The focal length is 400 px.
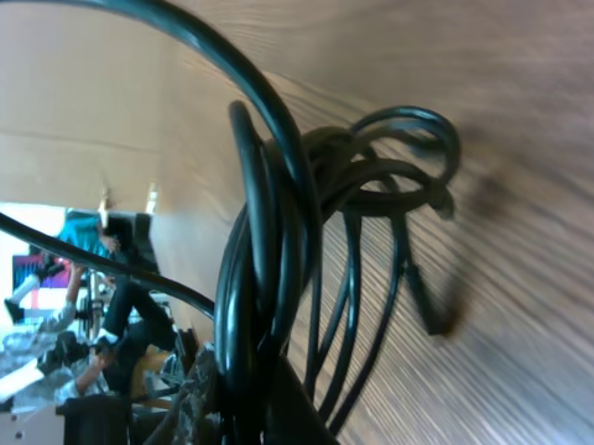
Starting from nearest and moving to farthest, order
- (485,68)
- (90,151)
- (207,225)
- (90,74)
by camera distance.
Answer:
(485,68) < (207,225) < (90,74) < (90,151)

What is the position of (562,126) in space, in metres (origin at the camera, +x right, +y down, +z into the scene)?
(0.097, -0.035, 0.157)

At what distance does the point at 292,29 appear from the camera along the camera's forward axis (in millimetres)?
344

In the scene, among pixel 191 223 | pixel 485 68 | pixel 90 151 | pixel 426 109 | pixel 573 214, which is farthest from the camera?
pixel 90 151

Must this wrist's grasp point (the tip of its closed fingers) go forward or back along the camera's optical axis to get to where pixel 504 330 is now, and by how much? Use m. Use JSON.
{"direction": "forward", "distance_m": 0.077}

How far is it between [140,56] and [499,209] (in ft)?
2.510

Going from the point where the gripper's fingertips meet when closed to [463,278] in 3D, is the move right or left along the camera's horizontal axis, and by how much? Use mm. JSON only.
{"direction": "right", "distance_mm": 84}

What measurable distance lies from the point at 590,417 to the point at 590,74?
0.118m

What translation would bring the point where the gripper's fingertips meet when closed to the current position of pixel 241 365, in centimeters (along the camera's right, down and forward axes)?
(-0.1, -0.8, -2.1)

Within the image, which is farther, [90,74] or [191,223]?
[90,74]

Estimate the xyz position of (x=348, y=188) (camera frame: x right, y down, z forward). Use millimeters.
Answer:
(14, -9, 114)

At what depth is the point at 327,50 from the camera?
296 millimetres

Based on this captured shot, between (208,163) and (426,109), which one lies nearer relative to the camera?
(426,109)

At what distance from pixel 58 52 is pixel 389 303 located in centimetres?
75.8

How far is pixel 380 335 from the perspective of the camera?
225mm

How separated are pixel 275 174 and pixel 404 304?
0.160 metres

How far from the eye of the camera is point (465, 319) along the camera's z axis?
18.7 centimetres

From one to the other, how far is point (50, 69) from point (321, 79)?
637 mm

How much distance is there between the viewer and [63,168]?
76.2 cm

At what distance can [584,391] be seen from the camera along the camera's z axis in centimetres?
14.6

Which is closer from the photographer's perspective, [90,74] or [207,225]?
[207,225]

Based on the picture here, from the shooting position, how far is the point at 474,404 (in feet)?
0.593

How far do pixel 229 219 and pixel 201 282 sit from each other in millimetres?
126

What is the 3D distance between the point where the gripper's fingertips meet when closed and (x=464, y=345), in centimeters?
12.6

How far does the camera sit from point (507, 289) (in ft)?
0.562

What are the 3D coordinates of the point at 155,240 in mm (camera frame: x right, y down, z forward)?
(-300, 38, 823)

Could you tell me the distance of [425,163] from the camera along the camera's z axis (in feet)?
0.689
